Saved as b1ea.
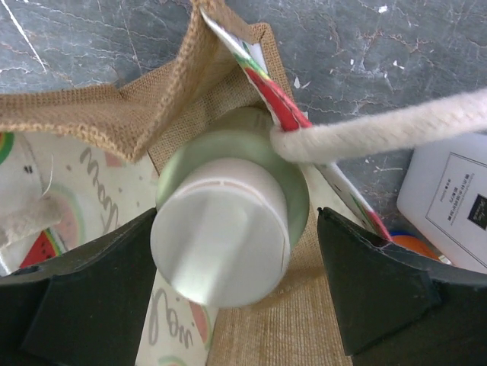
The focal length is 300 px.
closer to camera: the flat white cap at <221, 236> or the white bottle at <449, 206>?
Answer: the flat white cap
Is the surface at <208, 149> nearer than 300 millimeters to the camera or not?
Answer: yep
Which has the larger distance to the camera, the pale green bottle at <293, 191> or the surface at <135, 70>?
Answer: the surface at <135, 70>
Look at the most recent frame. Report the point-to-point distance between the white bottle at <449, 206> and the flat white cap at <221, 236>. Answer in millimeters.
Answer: 156 millimeters
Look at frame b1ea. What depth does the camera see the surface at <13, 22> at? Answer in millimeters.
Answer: 228 millimeters
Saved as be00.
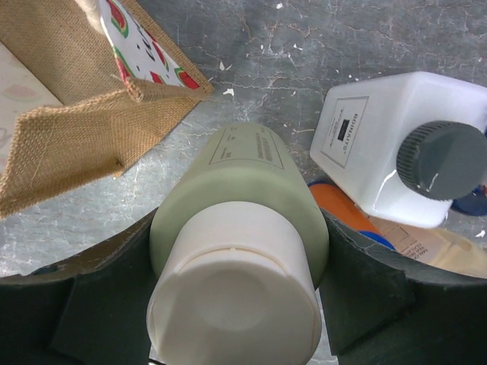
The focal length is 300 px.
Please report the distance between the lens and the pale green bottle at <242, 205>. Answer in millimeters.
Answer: 96 millimeters
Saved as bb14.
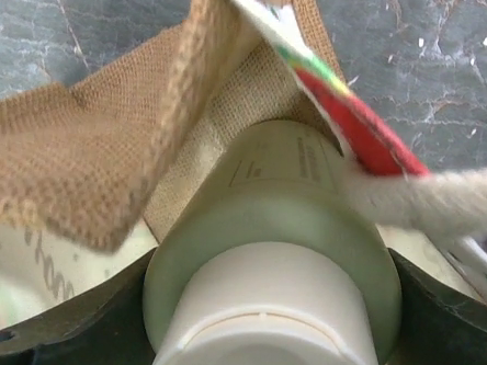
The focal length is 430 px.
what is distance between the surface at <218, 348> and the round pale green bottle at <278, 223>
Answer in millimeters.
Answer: 34 millimeters
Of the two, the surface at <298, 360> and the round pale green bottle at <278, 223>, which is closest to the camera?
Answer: the surface at <298, 360>
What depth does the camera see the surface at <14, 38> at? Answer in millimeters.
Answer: 218 millimeters
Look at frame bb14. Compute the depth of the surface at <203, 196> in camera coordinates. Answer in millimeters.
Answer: 114 millimeters
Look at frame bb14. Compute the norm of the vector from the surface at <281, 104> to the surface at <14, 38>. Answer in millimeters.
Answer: 132 millimeters
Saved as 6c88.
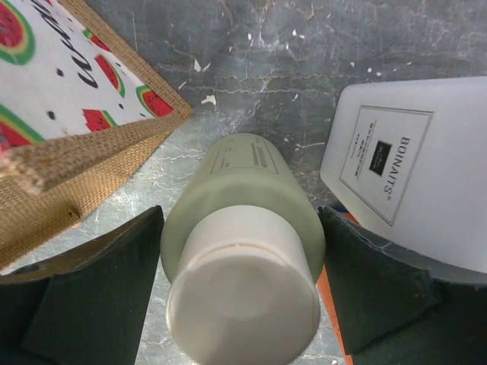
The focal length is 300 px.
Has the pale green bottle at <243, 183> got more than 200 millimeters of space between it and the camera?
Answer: nope
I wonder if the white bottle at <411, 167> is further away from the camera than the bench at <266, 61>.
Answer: nope
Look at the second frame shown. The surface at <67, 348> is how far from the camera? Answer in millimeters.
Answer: 65 millimeters
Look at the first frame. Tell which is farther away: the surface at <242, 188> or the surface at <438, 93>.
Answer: the surface at <438, 93>
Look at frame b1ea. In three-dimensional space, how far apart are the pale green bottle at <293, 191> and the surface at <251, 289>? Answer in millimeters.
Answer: 44 millimeters
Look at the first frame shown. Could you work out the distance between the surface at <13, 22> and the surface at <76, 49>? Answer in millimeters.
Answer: 51 millimeters
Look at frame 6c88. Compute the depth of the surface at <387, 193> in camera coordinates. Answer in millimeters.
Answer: 127 millimeters
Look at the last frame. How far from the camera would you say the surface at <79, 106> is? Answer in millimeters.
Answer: 119 millimeters
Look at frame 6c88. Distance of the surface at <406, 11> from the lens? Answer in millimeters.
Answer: 203 millimeters
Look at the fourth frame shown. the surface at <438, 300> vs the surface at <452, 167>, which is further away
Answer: the surface at <452, 167>
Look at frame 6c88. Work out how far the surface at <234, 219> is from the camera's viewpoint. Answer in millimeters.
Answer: 99 millimeters
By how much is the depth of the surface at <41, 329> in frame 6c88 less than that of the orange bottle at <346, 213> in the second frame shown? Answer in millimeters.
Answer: 188 millimeters
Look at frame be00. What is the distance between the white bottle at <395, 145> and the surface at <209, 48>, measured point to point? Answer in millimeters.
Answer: 210 millimeters
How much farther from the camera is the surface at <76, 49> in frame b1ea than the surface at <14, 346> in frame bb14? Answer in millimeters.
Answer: 161 millimeters
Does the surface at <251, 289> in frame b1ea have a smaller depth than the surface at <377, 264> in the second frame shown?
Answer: nope
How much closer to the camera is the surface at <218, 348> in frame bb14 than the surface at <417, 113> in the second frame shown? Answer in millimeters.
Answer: 66 millimeters
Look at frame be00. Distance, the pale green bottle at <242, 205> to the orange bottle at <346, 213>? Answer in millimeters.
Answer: 176 millimeters
